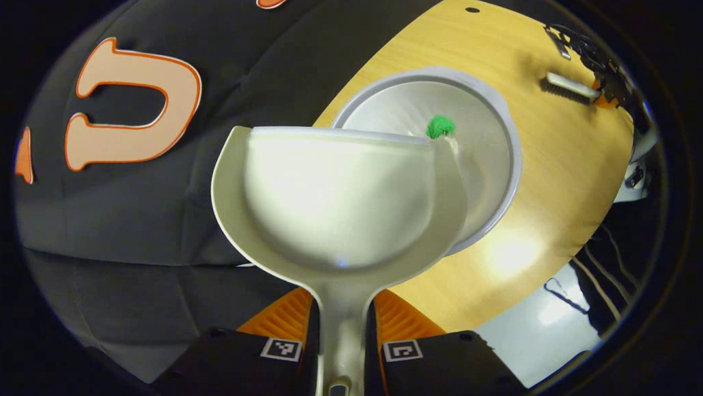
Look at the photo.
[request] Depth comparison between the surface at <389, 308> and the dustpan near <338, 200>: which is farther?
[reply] The dustpan near <338, 200>.
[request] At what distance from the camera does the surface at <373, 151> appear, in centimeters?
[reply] It's roughly 16.6 centimeters from the lens.
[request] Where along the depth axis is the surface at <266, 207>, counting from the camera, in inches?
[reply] 6.2 inches or so.
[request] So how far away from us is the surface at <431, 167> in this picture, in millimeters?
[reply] That's 169 millimeters.
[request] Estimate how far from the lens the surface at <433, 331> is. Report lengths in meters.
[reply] The camera is 0.079 meters from the surface at <433, 331>.
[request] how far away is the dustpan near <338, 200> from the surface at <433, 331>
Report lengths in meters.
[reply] Somewhere around 0.118 meters.
